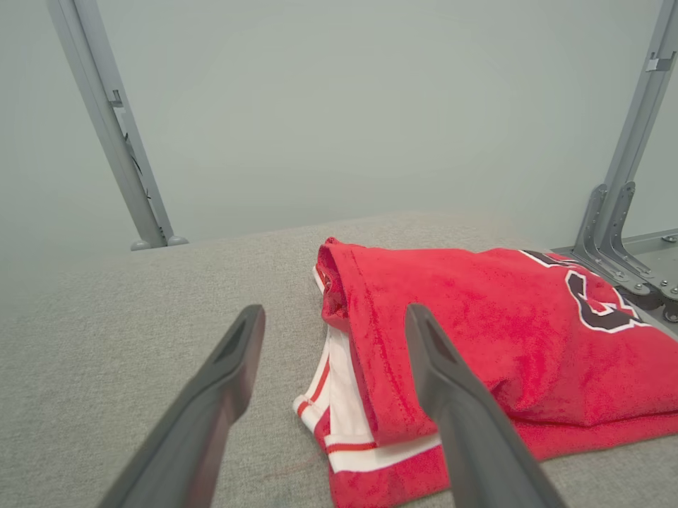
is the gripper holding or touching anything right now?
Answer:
No, it doesn't appear to be holding anything; the space between the fingers is empty.
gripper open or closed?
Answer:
Open
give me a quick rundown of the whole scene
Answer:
A red piece of fabric with white trim and black-and-white markings lies folded on a grey textured surface. Behind it is a pale panel or wall with grey metal posts at left and right. Two dark gripper fingers reach in from the bottom of the frame.
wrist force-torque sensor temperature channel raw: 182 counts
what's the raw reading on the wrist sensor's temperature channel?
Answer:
It reads 182 counts.
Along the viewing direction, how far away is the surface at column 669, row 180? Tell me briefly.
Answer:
Depth: 846 millimetres.
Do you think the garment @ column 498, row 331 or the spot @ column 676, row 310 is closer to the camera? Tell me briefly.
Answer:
Looks like the garment.
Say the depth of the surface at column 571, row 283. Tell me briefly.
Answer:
217 millimetres.
